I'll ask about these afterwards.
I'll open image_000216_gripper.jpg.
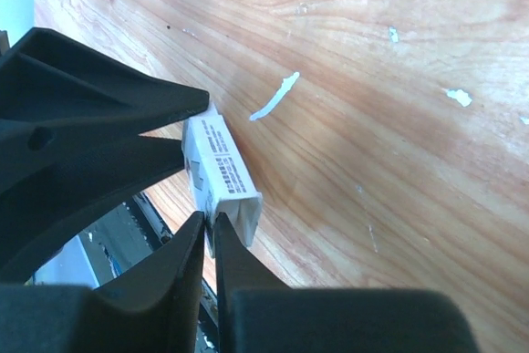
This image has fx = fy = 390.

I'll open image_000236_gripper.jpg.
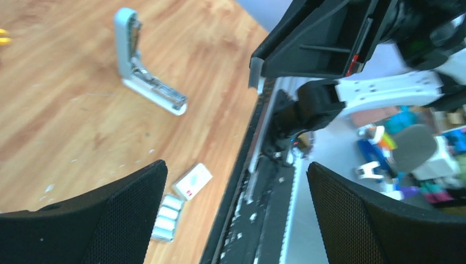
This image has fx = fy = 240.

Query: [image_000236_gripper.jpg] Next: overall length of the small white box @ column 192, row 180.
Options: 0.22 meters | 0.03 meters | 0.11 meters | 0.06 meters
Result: 0.06 meters
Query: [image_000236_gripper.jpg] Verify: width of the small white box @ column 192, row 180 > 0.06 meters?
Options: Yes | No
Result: No
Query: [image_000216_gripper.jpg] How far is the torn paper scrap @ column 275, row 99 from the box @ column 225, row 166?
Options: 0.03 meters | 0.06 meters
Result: 0.03 meters
